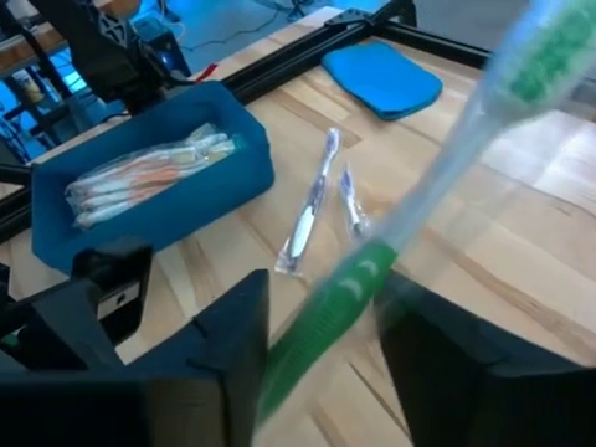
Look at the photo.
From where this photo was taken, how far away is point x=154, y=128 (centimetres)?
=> 52.3 cm
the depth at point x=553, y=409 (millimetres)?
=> 46 mm
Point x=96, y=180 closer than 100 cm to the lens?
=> Yep
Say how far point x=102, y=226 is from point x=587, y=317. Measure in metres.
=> 0.396 m
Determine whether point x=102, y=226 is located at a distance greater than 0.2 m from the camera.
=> Yep
